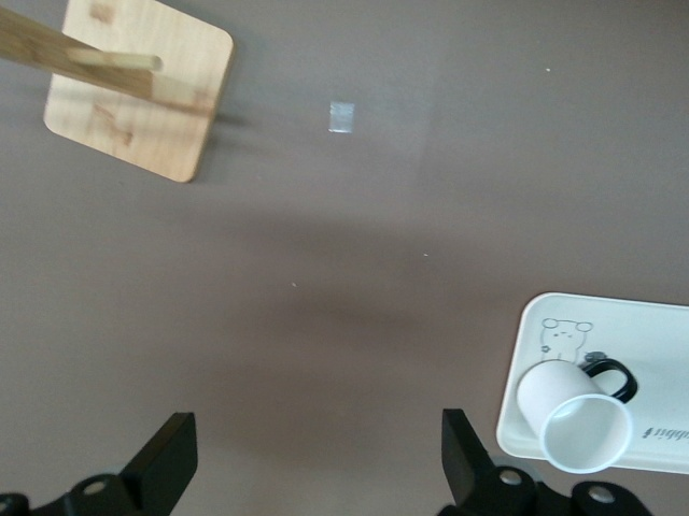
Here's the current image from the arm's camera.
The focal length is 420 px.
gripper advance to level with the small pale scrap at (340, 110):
283 millimetres
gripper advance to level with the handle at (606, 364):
303 millimetres
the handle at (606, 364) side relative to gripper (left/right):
right
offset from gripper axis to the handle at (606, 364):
306 millimetres right, 82 millimetres down
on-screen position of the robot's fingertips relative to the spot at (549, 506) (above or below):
above
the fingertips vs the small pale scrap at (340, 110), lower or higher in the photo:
lower
